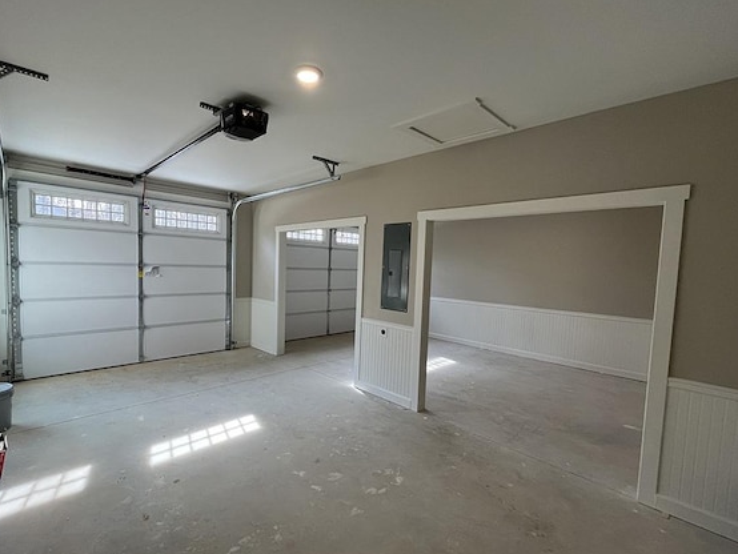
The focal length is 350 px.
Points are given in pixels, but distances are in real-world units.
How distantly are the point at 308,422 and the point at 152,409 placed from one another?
164 cm

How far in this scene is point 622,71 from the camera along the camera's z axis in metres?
2.17

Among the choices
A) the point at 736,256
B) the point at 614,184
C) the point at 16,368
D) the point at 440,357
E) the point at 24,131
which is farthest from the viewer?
the point at 440,357

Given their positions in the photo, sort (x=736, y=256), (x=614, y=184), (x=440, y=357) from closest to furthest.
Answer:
(x=736, y=256)
(x=614, y=184)
(x=440, y=357)

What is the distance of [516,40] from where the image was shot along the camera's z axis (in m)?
1.88

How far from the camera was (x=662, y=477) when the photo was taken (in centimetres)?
240

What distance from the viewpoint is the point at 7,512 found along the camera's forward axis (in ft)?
6.27

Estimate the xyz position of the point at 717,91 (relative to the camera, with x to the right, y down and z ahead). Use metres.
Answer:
(2.09, -1.12, 2.28)

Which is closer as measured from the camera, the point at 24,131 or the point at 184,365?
the point at 24,131

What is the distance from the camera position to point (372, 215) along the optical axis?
13.9ft

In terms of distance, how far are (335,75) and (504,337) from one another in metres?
5.70

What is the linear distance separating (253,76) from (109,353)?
4560 millimetres

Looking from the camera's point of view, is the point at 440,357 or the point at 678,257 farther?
the point at 440,357

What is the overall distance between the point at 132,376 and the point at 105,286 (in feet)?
4.35

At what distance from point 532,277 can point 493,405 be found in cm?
309

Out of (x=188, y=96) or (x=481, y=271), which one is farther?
(x=481, y=271)

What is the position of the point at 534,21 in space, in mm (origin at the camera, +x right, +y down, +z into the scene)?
(777, -1207, 1741)

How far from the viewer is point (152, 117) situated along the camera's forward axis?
284cm

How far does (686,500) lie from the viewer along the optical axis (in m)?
2.32

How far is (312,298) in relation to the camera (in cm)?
751

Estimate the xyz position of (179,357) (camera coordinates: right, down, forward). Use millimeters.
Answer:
(-3083, 1307, 5382)

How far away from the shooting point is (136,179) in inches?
190

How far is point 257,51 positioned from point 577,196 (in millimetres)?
2449
